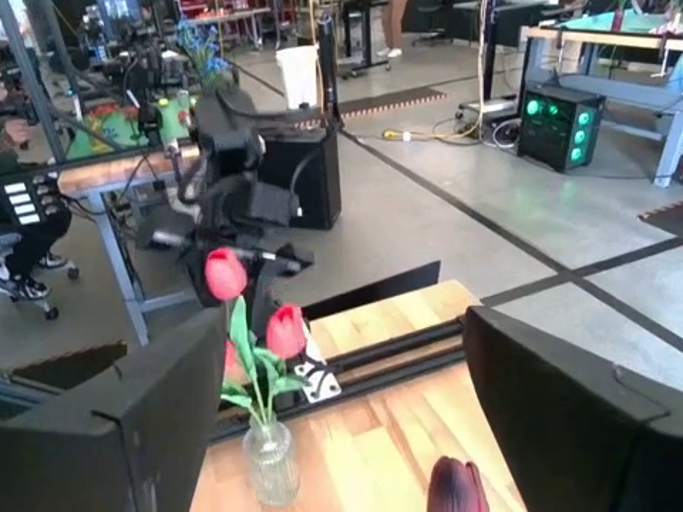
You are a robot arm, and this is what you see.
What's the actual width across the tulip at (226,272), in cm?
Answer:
3.8
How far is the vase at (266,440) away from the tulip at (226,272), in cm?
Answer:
22.2
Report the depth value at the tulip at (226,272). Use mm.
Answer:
453
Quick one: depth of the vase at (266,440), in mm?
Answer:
539
